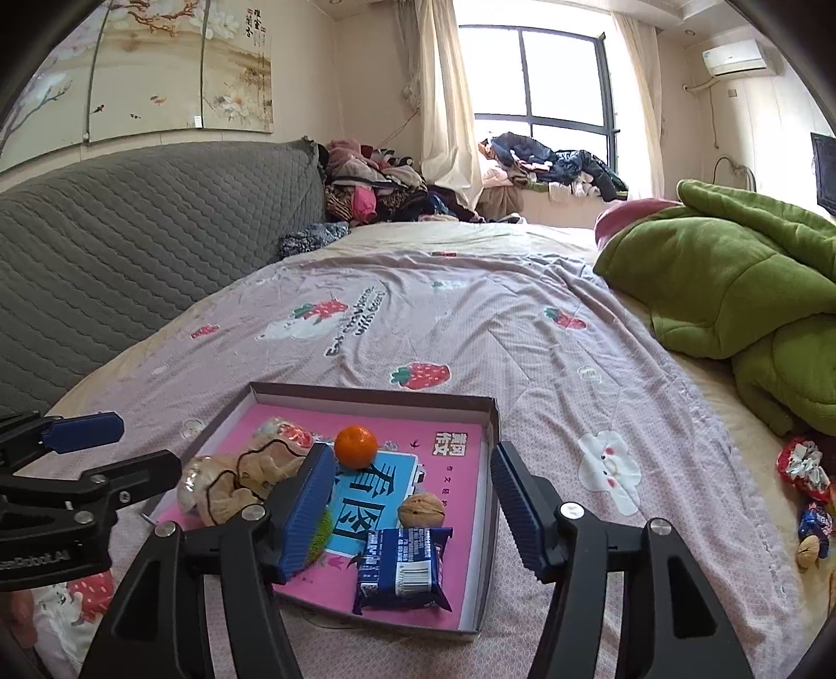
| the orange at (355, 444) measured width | 4 centimeters. |
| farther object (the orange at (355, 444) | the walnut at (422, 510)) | The orange. |
